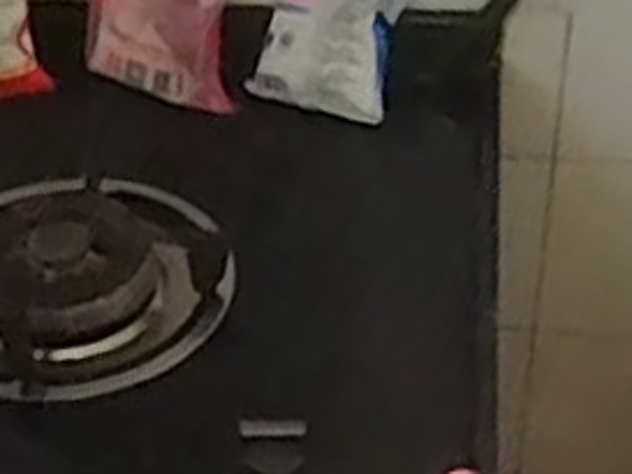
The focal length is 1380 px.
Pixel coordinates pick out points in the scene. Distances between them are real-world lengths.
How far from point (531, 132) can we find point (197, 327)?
0.486 metres

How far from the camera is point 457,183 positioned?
1.290m

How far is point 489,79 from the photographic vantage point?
130.2 cm

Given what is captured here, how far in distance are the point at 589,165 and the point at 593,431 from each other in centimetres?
33.0

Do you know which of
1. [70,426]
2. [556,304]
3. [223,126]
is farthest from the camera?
[556,304]

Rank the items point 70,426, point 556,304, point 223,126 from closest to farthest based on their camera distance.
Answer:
point 70,426, point 223,126, point 556,304

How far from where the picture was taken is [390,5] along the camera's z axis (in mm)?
1252

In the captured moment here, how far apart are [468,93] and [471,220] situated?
0.384 ft

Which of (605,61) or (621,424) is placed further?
(621,424)

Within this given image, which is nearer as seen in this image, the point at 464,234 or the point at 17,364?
the point at 17,364

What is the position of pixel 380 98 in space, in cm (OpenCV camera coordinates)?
(5.5, -12.0, 121.0)

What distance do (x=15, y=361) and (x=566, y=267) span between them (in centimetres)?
69.5

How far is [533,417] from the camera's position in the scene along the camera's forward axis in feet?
5.016

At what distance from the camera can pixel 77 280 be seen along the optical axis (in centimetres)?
96.6

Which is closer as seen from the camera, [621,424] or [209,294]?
[209,294]

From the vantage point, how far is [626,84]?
133.0 cm

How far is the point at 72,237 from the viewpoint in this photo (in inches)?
39.29

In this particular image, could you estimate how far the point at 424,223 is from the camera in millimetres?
1300

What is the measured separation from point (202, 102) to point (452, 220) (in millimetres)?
256

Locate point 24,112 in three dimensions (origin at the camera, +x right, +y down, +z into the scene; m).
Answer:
(-0.273, -0.117, 1.272)

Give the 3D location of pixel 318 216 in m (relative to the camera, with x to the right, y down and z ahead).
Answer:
(0.001, -0.020, 1.318)

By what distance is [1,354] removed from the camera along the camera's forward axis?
915mm

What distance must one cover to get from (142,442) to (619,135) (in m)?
0.633
